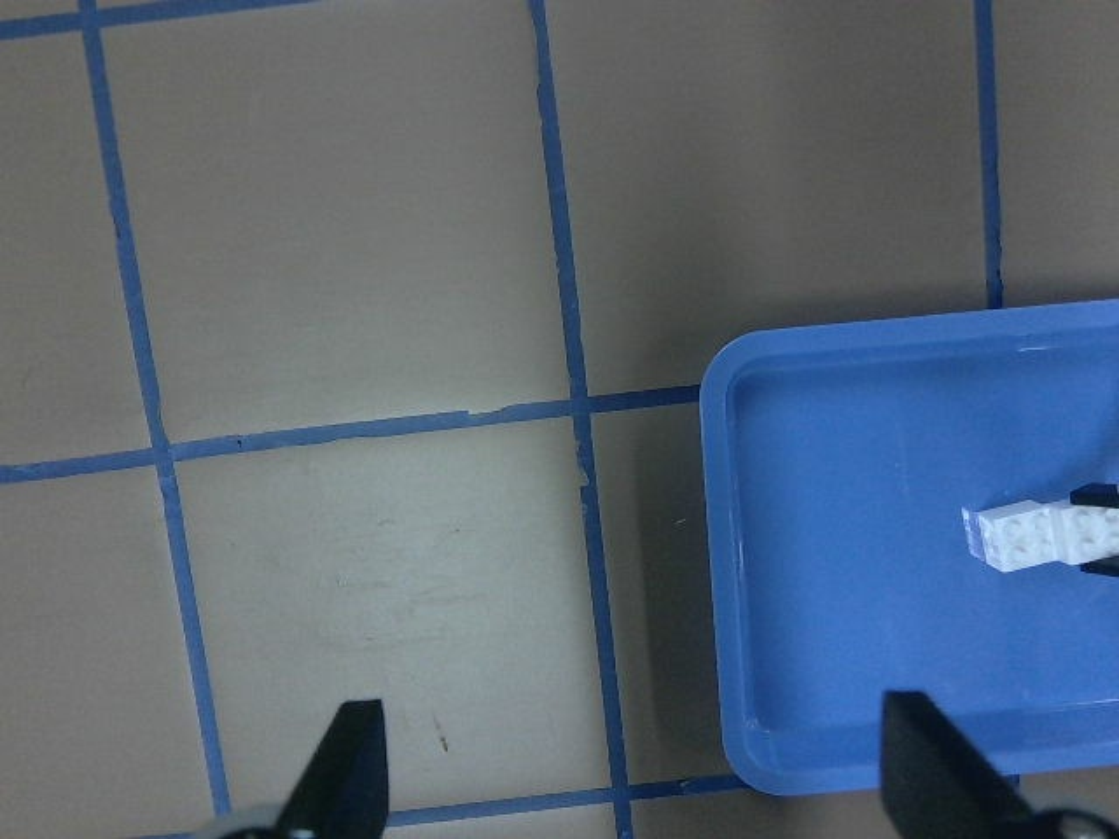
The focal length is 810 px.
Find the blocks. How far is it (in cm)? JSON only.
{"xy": [1034, 533], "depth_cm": 45.5}
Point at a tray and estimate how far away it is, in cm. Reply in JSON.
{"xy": [822, 575], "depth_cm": 47.7}
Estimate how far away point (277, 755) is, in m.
0.488
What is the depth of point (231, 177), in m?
0.448
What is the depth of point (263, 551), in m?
0.473
